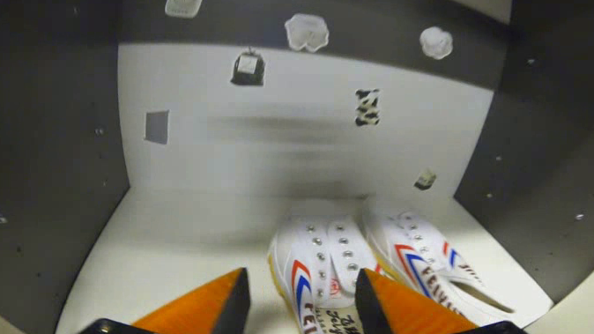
The cabinet floor located at <165, 248> — depth? (Unit: centimetres) Roughly is fine.
24

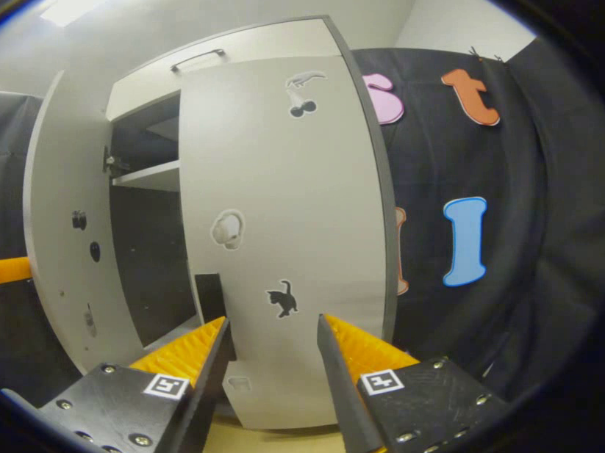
The shelf located at <152, 175> — depth? (Unit: centimetres) Roughly is fine.
37

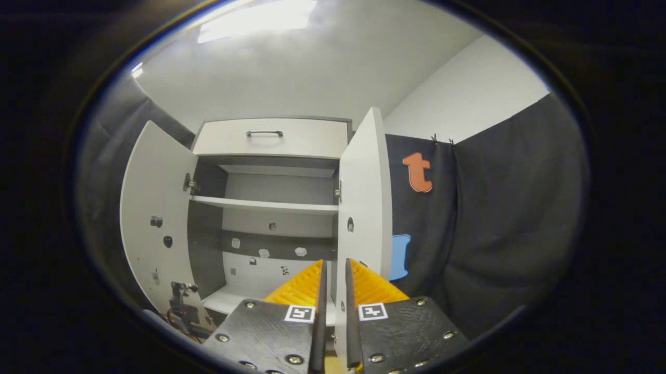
The point at <447, 246> — depth? (Unit: centimetres) Roughly is fine.
71

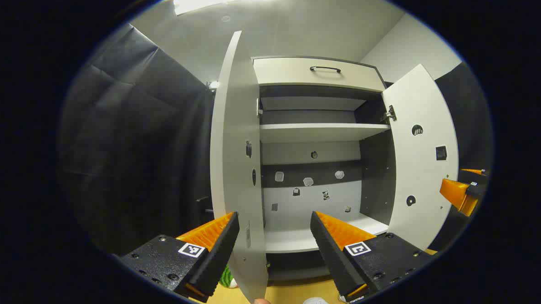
The point at <157, 101> — depth? (Unit: centimetres) Roughly is fine.
53

